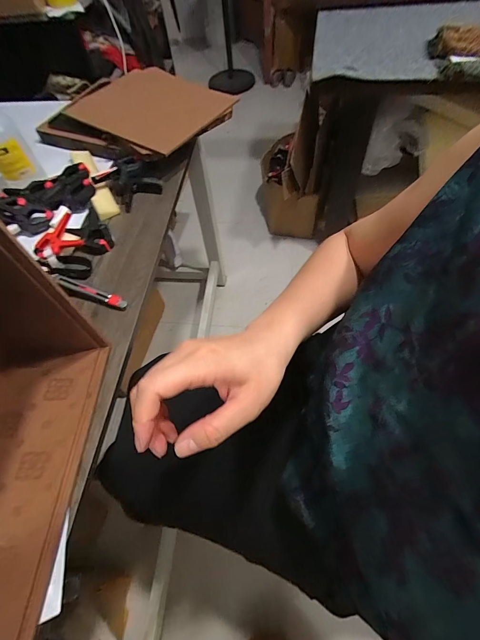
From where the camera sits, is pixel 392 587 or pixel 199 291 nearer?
pixel 392 587

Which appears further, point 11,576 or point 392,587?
point 11,576

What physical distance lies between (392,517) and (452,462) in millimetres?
60

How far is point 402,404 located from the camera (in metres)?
0.23

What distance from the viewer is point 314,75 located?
83.3 centimetres

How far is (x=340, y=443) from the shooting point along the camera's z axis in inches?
10.42

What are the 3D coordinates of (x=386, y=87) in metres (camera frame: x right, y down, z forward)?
(0.443, -0.699, 0.972)

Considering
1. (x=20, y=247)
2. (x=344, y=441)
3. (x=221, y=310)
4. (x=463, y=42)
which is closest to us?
(x=344, y=441)

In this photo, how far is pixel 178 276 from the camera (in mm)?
1417

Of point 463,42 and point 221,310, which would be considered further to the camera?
point 221,310

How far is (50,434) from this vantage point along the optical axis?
395 mm

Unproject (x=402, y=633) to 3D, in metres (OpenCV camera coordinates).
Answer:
(0.095, 0.183, 0.188)

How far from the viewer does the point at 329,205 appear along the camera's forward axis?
1414 millimetres

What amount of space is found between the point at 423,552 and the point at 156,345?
1166 mm

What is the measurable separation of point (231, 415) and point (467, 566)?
0.16 metres

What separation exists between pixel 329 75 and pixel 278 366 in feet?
3.04

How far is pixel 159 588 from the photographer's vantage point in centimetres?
77.7

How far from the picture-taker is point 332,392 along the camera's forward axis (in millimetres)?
281

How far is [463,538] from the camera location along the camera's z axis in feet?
0.59

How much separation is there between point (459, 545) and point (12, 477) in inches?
17.05

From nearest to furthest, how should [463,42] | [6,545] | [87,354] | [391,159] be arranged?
[6,545] → [87,354] → [463,42] → [391,159]

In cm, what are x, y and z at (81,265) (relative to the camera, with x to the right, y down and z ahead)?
(-27.0, -9.4, 55.0)

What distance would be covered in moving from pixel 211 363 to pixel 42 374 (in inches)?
12.72
